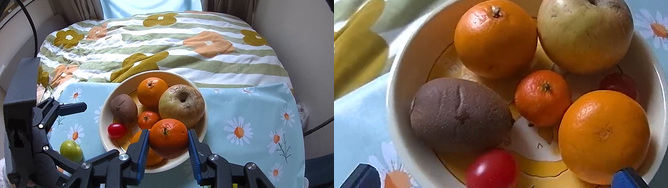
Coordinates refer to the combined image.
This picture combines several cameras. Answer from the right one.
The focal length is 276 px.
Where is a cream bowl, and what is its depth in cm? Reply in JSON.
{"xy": [419, 173], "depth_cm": 14.4}
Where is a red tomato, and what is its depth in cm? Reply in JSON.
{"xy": [491, 175], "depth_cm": 14.7}
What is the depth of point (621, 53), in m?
0.17
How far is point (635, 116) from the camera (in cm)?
14.3
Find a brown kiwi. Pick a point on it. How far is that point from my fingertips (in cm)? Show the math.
Where the fingertips would meet: at (496, 160), depth ≈ 13.1 cm
Brown kiwi: at (459, 115), depth ≈ 15.5 cm
Forward = object depth − fingertip depth = 15.5 − 13.1 = 2.4 cm
Right of the fingertips ≈ -2.1 cm
Down from the fingertips ≈ -1.9 cm
Total distance = √(forward² + right² + down²) = √(2.4² + (-2.1)² + (-1.9)²) = 3.7 cm
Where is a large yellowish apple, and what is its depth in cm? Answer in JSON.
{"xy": [584, 30], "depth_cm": 16.2}
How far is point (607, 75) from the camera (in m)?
0.19
